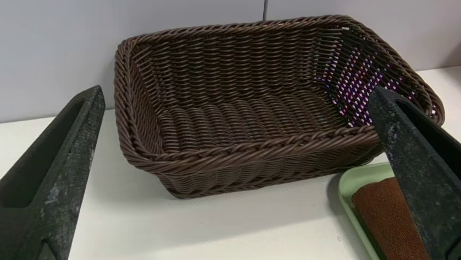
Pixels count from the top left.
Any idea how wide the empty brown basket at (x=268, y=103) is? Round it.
19 cm
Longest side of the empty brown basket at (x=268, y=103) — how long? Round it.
30 cm
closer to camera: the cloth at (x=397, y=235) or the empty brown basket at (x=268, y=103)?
The cloth
